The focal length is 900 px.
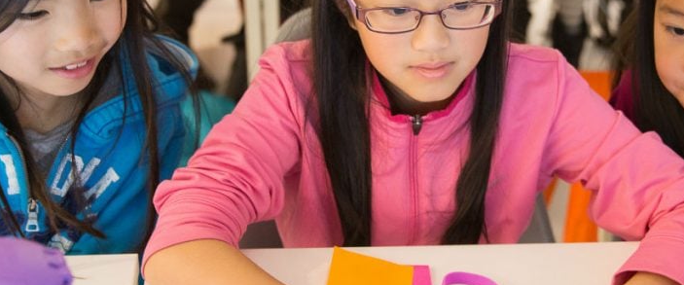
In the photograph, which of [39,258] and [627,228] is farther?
[627,228]

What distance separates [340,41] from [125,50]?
1.01 feet

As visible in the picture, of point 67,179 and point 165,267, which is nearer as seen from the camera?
point 165,267

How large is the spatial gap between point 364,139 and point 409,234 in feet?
0.55

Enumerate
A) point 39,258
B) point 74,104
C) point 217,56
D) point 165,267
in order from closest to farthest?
1. point 39,258
2. point 165,267
3. point 74,104
4. point 217,56

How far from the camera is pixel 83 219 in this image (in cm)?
130

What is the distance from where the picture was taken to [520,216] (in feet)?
4.15

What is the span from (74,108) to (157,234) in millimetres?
398

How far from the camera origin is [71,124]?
1288mm

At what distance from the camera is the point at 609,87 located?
158 centimetres

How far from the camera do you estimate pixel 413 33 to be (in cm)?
104

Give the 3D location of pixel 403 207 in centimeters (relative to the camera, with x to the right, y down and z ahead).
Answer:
(8, 9, 124)

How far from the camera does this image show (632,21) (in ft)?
4.59

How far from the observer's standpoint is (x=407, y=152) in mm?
1206

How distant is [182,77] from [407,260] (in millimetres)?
526

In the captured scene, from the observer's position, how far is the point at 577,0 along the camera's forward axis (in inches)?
102

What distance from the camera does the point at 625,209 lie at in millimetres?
1108

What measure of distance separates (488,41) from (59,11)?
535 mm

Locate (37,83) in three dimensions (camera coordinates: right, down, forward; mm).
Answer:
(-388, -76, 1167)

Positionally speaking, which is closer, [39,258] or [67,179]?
[39,258]

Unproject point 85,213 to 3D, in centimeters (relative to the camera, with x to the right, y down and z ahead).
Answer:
(-37, 10, 131)

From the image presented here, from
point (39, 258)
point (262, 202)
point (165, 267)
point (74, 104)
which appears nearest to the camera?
point (39, 258)

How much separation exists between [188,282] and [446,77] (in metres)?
0.39
